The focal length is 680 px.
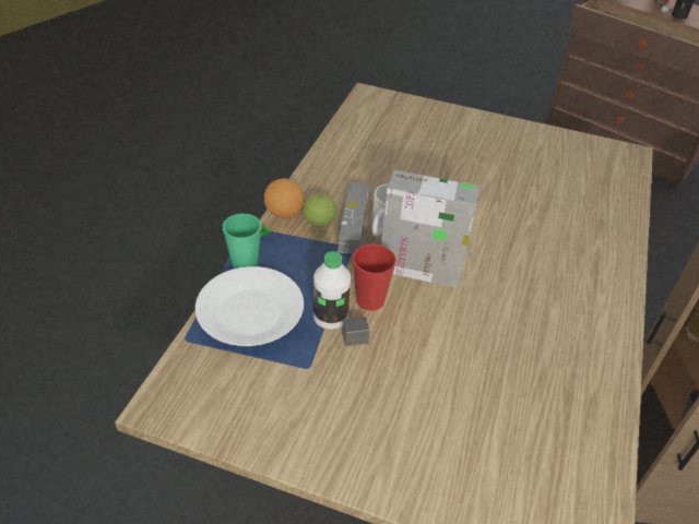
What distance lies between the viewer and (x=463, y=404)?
1.123 m

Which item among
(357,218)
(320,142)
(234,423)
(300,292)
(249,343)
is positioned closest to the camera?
(234,423)

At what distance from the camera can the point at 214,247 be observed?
2.435 meters

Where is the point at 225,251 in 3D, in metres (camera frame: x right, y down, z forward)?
(-0.442, -0.037, 2.421)

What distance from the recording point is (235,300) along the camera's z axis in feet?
4.121

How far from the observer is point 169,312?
2201mm

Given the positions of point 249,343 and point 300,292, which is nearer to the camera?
point 249,343

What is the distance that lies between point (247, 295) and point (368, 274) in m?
0.242

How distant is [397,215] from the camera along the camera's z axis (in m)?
1.234

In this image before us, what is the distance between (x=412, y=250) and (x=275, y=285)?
0.266 m

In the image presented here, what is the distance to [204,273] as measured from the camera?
7.668ft

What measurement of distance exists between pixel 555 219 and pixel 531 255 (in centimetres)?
14.1

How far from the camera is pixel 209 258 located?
2.393 meters

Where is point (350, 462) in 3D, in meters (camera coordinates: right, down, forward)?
(0.001, 0.306, 1.036)

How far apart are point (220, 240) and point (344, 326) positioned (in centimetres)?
137.2

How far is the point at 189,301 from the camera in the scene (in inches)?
88.16

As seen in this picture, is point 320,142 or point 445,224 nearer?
point 445,224
